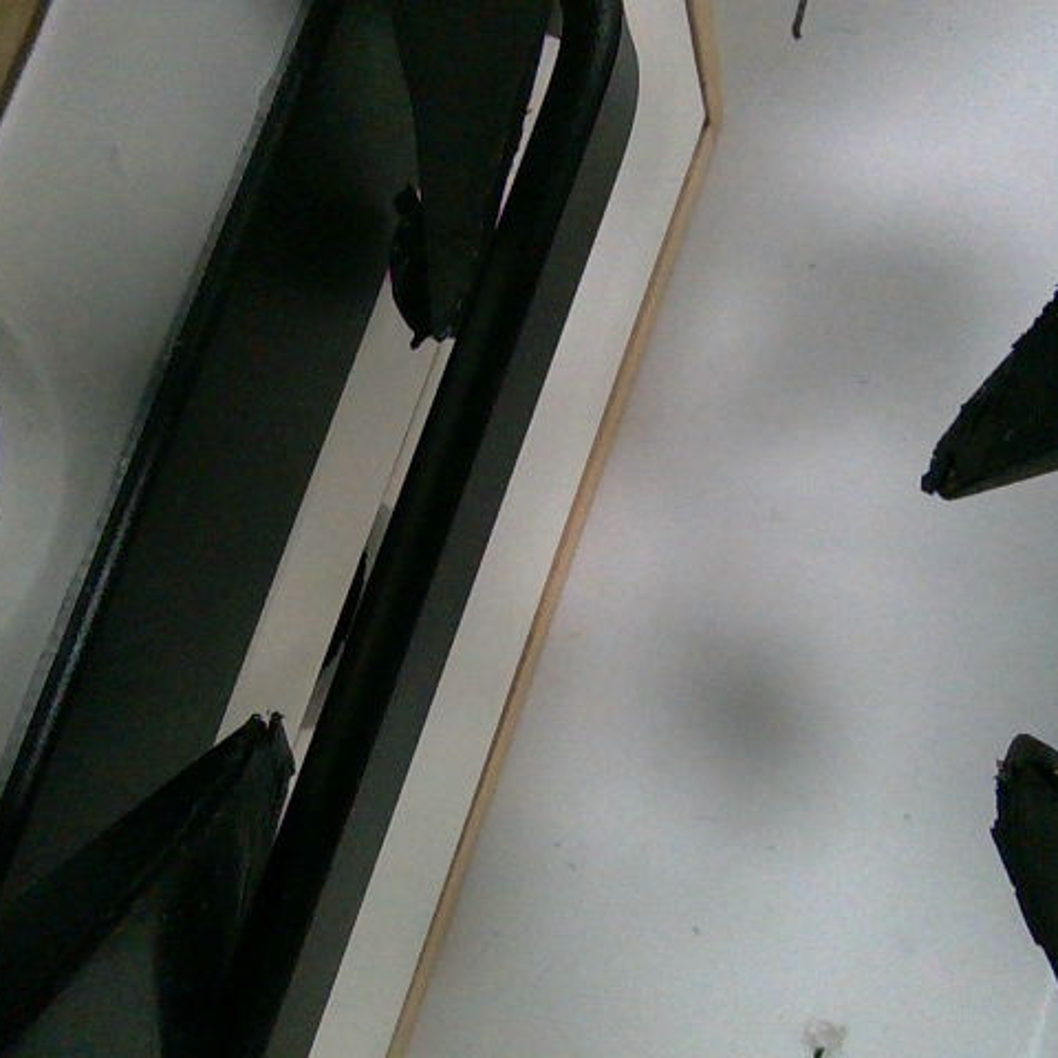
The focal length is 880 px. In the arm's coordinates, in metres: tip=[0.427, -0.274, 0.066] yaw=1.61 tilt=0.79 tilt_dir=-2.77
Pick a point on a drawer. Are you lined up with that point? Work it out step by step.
Drawer: at (135, 221)
Spot straight below the gripper: (742, 734)
Gap right in the image ≈ -0.044 m
Gap up in the image ≈ 0.050 m
Image right, in the arm's axes = (cos(yaw), sin(yaw)) = (cos(1.61), sin(1.61)) = (-0.039, 0.999)
Image up, in the arm's axes = (-sin(yaw), cos(yaw)) = (-0.999, -0.039)
Move = gap right * image right + gap up * image up = -0.044 * (-0.039, 0.999) + 0.050 * (-0.999, -0.039) = (-0.048, -0.046) m
Target = tip + move = (0.427, -0.274) + (-0.048, -0.046) = (0.379, -0.320) m
Length of the move = sqrt((-0.048)^2 + (-0.046)^2) = 0.066 m
Lined up (within 0.02 m)? 0.066 >= 0.02, so no
